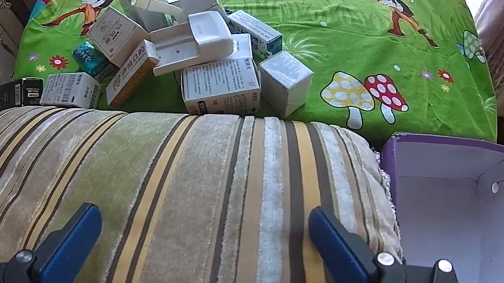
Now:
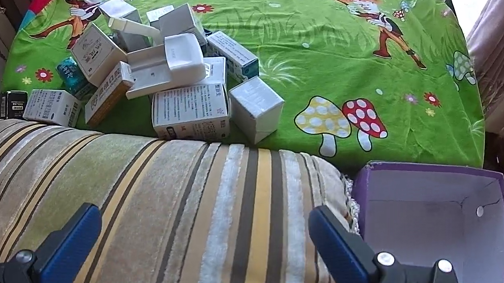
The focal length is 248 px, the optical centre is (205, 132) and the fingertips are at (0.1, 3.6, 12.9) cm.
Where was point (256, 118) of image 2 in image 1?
[289, 89]
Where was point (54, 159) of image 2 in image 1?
[82, 139]
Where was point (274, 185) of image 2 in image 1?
[316, 152]
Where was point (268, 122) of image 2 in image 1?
[298, 94]
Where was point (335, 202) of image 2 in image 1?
[370, 169]
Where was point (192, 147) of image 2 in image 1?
[229, 119]
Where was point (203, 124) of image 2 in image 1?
[235, 97]
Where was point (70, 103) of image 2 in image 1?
[90, 85]
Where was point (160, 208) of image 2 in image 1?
[208, 177]
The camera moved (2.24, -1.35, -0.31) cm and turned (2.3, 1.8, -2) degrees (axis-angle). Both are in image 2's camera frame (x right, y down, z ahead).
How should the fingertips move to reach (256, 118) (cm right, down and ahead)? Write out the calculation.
Same point in image 1: (289, 89)
Lens distortion: too large to triangulate
Depth ≈ 20.3 cm
Right of the camera = (x - centre x) * depth / focal length = (256 - 205) * 20.3 / 248 = 4.2 cm
Down from the camera = (y - centre y) * depth / focal length = (118 - 132) * 20.3 / 248 = -1.1 cm
From the fingertips = (right, down, depth) - fingertips = (4.2, -1.1, 20.3) - (0.1, 3.6, 12.9) = (4.1, -4.7, 7.4) cm
Is that point where the fingertips would close? no
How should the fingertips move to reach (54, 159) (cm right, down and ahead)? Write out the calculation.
Same point in image 1: (82, 139)
Lens distortion: too large to triangulate
Depth ≈ 17.2 cm
Right of the camera ≈ -12.2 cm
Down from the camera ≈ 2.2 cm
From the fingertips = (right, down, depth) - fingertips = (-12.2, 2.2, 17.2) - (0.1, 3.6, 12.9) = (-12.3, -1.4, 4.3) cm
Is that point where the fingertips would close? no
